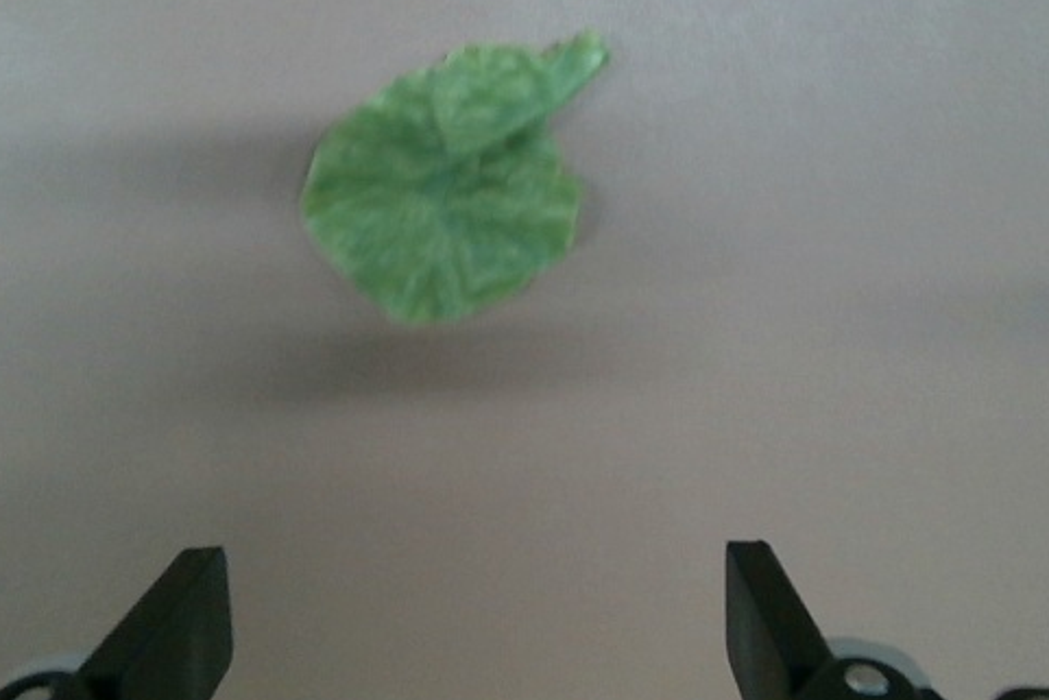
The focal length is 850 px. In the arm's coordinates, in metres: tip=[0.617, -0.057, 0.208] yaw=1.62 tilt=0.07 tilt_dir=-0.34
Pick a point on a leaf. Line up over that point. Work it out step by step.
Leaf: at (439, 199)
Where the gripper would land: (519, 293)
Gap right in the picture ≈ -0.035 m
Gap up in the picture ≈ 0.043 m
Picture right, in the arm's axes = (cos(yaw), sin(yaw)) = (cos(1.62), sin(1.62)) = (-0.049, 0.999)
Picture up, in the arm's axes = (-sin(yaw), cos(yaw)) = (-0.999, -0.049)
Move = gap right × picture right + gap up × picture up = -0.035 × (-0.049, 0.999) + 0.043 × (-0.999, -0.049) = (-0.041, -0.037) m
New position = tip + move = (0.617, -0.057) + (-0.041, -0.037) = (0.576, -0.094) m
Distance to move = √((-0.041)² + (-0.037)²) = 0.055 m
Lined up before moving (within 0.02 m)? 0.055 ≥ 0.02, so no
